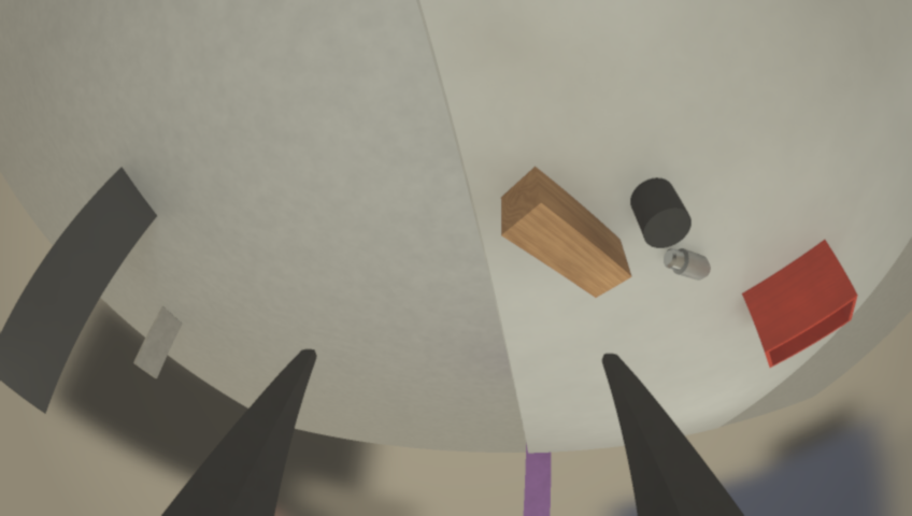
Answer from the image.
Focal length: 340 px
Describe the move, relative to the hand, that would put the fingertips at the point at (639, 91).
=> Right 9.6 centimeters, up 8.5 centimeters and forward 10.0 centimeters.
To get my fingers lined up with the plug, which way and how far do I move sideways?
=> Right 17.2 centimeters.
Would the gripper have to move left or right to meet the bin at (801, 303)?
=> Right.
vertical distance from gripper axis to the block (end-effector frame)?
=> Up 0.2 centimeters.
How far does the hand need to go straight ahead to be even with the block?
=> 9.0 centimeters.
